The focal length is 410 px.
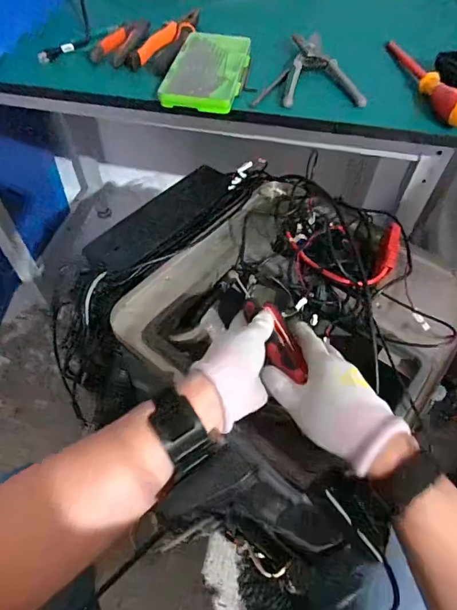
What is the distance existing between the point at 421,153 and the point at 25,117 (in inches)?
43.49

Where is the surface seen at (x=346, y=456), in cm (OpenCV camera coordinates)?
(9.1, 11.7, 31.6)

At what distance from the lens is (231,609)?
82.8 centimetres

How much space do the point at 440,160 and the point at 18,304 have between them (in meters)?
1.14

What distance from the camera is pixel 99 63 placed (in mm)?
607

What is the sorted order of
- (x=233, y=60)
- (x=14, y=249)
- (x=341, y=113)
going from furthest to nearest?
(x=14, y=249), (x=233, y=60), (x=341, y=113)

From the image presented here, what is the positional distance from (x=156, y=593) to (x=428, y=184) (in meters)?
0.92

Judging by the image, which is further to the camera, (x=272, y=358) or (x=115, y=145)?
(x=115, y=145)

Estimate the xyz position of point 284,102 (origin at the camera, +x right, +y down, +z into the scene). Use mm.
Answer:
(74, -270, 545)

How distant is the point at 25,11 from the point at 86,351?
0.51 m

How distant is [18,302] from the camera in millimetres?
1218

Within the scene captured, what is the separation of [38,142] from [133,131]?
0.30m

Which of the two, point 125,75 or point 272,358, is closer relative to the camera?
point 272,358

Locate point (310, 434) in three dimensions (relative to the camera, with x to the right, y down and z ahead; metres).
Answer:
(0.068, 0.108, 0.341)

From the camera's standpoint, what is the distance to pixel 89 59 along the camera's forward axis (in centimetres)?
60.8

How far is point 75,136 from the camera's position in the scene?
130.3cm

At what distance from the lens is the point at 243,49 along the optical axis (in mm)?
612

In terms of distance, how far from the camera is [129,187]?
150.5cm

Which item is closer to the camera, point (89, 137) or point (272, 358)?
point (272, 358)

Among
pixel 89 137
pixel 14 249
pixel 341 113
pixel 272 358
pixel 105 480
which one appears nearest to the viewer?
pixel 105 480

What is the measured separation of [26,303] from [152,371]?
912mm

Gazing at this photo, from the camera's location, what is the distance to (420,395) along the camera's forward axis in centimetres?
47.4

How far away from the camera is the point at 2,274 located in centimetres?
108.5
